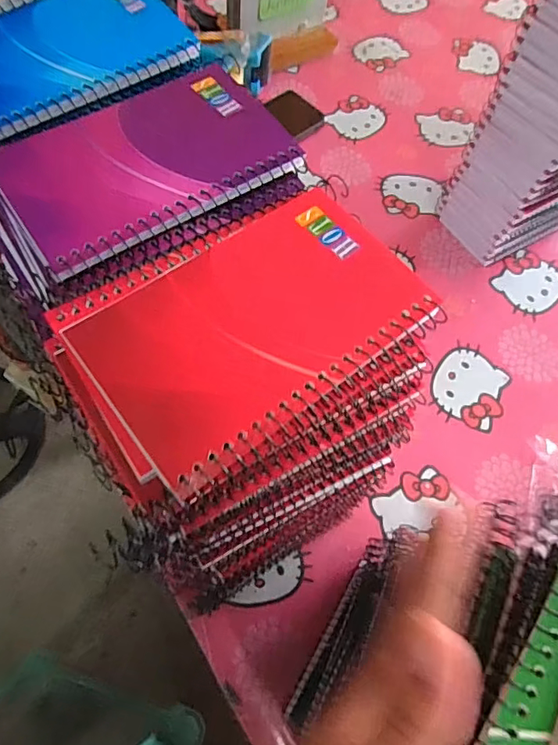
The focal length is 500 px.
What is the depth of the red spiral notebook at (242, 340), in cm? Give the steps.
Endpoints: (97, 415), (386, 246)
True size ≈ 13.7 cm
Size in the image = √((386 - 97)² + (415 - 246)²) = 335 px
Distance = focal length × true size / size in the image = 500 × 13.7 / 335 = 20.4 cm
